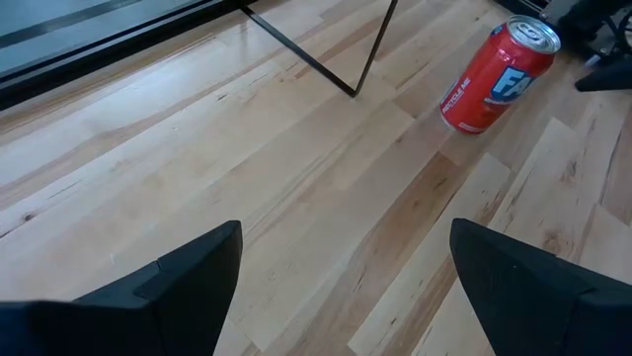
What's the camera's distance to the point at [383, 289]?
~27.8 cm
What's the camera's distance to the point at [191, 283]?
~7.3 cm
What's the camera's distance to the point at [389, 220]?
~31.3 cm
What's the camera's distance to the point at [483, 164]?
~37.3 cm
